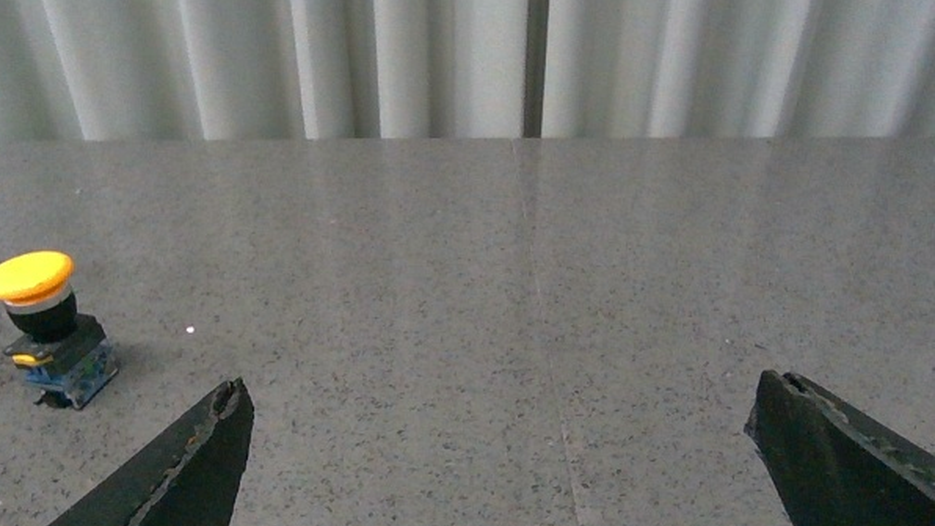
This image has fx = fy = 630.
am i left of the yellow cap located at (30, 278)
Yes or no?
No
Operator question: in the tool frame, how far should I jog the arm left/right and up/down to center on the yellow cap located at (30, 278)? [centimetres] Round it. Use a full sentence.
It's 20 cm left and 9 cm down in the gripper's frame.
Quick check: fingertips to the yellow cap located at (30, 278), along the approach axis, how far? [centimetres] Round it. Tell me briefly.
18 cm forward.
